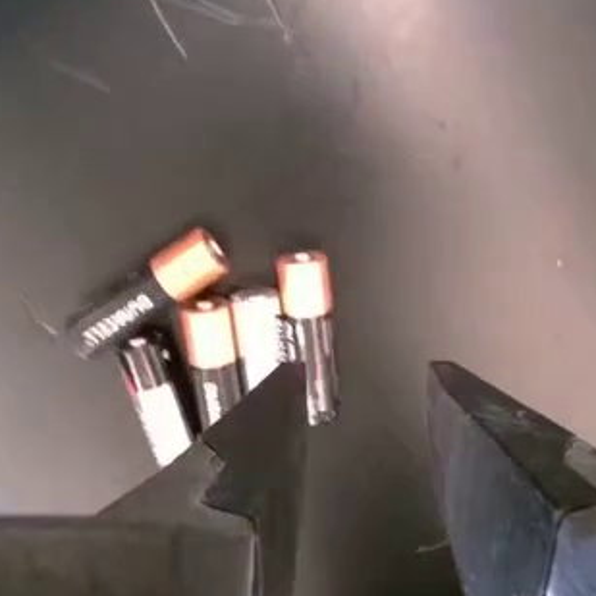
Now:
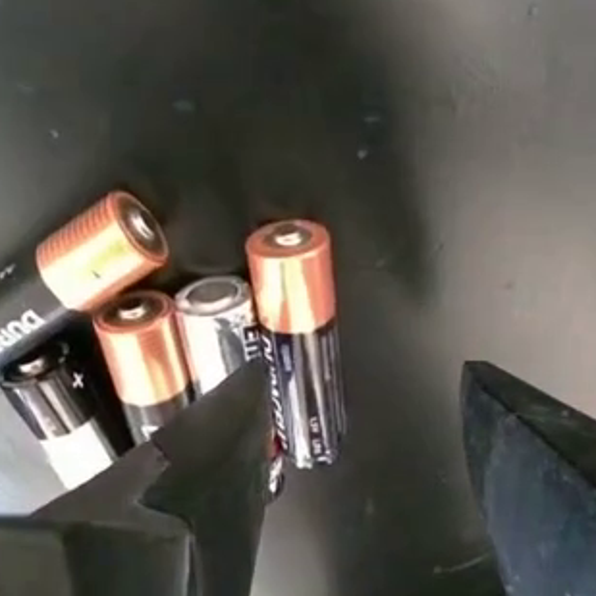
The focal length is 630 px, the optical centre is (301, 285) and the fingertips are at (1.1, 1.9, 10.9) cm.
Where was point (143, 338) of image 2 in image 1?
[210, 322]
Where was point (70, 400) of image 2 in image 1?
[158, 365]
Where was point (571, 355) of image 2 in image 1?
[494, 349]
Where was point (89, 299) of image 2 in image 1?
[182, 291]
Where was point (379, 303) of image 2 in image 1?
[359, 303]
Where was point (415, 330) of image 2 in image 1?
[384, 324]
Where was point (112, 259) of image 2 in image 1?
[196, 264]
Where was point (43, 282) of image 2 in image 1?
[155, 279]
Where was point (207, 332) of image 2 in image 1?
[251, 320]
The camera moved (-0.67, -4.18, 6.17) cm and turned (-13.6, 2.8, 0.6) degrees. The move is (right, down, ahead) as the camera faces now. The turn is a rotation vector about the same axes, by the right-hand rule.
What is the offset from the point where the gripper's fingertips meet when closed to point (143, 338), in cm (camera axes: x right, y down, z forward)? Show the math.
Match in image 1: (210, 322)
Lens distortion: small
Without the rotation = (210, 322) rotated by (13.6, -2.8, -0.6) degrees = (176, 172)
Parallax in y = 172 − 338 = -166 px
Pixels from centre = 172 − 285 = -113 px
Depth = (focal length × move down − pixels from centre × move ahead) ÷ parallax = (630 × (-4.18) − (-113) × 6.17) ÷ (-166) = (-2633.4 − (-697.21)) ÷ (-166) = -1936.19 ÷ (-166) = 11.7 cm
Right of the camera = (x − centre x) × depth ÷ focal length = (143 − 301) × 11.7 ÷ 630 = -2.9 cm
Down from the camera = (y − centre y) × depth ÷ focal length = (338 − 285) × 11.7 ÷ 630 = 1.0 cm
From the fingertips = (right, down, depth) − fingertips = (-2.9, 1.0, 11.7) − (1.1, 1.9, 10.9) = (-4.0, -0.9, 0.8) cm
Between the fingers? maybe
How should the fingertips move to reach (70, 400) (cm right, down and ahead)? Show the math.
Match in image 1: (158, 365)
Lens distortion: small
Without the rotation = (158, 365) rotated by (13.6, -2.8, -0.6) degrees = (126, 216)
Parallax in y = 216 − 400 = -184 px
Pixels from centre = 216 − 285 = -69 px
Depth = (focal length × move down − pixels from centre × move ahead) ÷ parallax = (630 × (-4.18) − (-69) × 6.17) ÷ (-184) = (-2633.4 − (-425.73)) ÷ (-184) = -2207.67 ÷ (-184) = 12.0 cm
Right of the camera = (x − centre x) × depth ÷ focal length = (70 − 301) × 12.0 ÷ 630 = -4.4 cm
Down from the camera = (y − centre y) × depth ÷ focal length = (400 − 285) × 12.0 ÷ 630 = 2.2 cm
From the fingertips = (right, down, depth) − fingertips = (-4.4, 2.2, 12.0) − (1.1, 1.9, 10.9) = (-5.5, 0.3, 1.1) cm
Between the fingers? no
